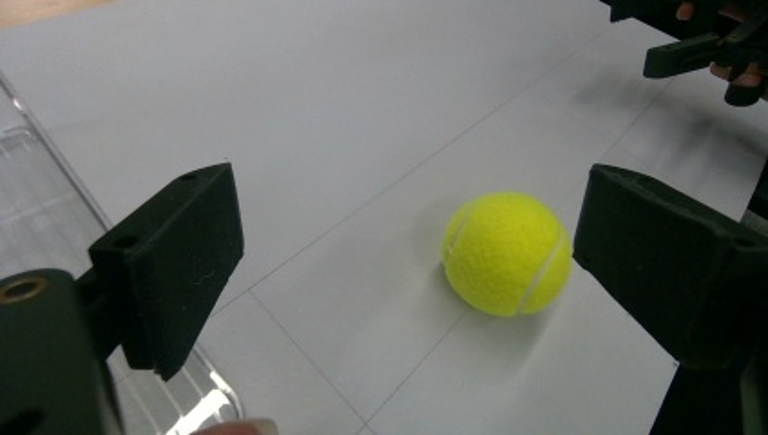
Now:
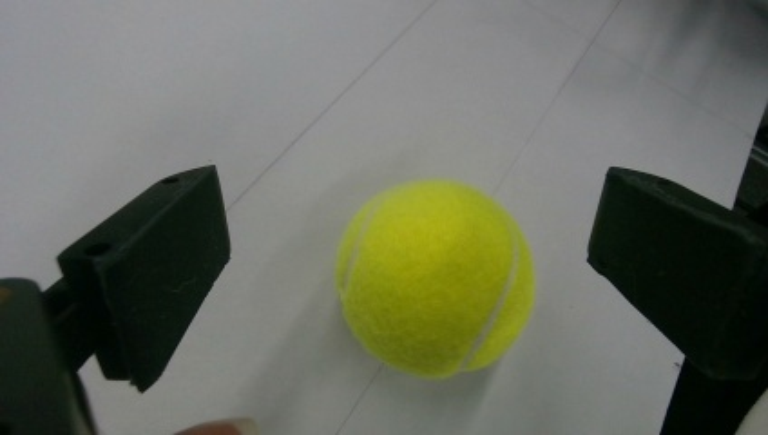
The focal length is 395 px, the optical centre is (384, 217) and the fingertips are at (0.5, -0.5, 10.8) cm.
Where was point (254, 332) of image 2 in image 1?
[369, 290]
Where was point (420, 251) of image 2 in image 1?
[498, 230]
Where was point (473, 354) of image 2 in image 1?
[527, 300]
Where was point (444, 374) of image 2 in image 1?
[508, 313]
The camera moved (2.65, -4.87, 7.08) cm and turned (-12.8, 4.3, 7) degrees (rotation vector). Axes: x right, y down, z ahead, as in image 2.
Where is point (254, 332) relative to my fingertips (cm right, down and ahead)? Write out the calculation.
Same point in image 1: (369, 290)
Lens distortion: small
With the camera's turn undone = (369, 290) rotated by (12.8, -4.3, -7) degrees = (343, 204)
Disparity in y = 204 - 332 = -128 px
Pixels from centre = 204 - 217 = -13 px
Depth = (focal length × move down - pixels from centre × move ahead) / disparity = (395 × (-4.87) - (-13) × 7.08) / (-128) = (-1923.65 - (-92.04)) / (-128) = -1831.61 / (-128) = 14.3 cm
Right of the camera = (x - centre x) × depth / focal length = (254 - 384) × 14.3 / 395 = -4.7 cm
Down from the camera = (y - centre y) × depth / focal length = (332 - 217) × 14.3 / 395 = 4.2 cm
Offset = (right, down, depth) - fingertips = (-4.7, 4.2, 14.3) - (0.5, -0.5, 10.8) = (-5.2, 4.7, 3.5) cm
Would closing now pinch that exact spot? no
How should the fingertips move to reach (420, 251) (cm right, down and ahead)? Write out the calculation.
Same point in image 1: (498, 230)
Lens distortion: small
With the camera's turn undone = (498, 230) rotated by (12.8, -4.3, -7) degrees = (464, 129)
Disparity in y = 129 - 251 = -122 px
Pixels from centre = 129 - 217 = -88 px
Depth = (focal length × move down - pixels from centre × move ahead) / disparity = (395 × (-4.87) - (-88) × 7.08) / (-122) = (-1923.65 - (-623.04)) / (-122) = -1300.61 / (-122) = 10.7 cm
Right of the camera = (x - centre x) × depth / focal length = (420 - 384) × 10.7 / 395 = 1.0 cm
Down from the camera = (y - centre y) × depth / focal length = (251 - 217) × 10.7 / 395 = 0.9 cm
Offset = (right, down, depth) - fingertips = (1.0, 0.9, 10.7) - (0.5, -0.5, 10.8) = (0.5, 1.4, -0.1) cm
Would closing now pinch that exact spot? maybe
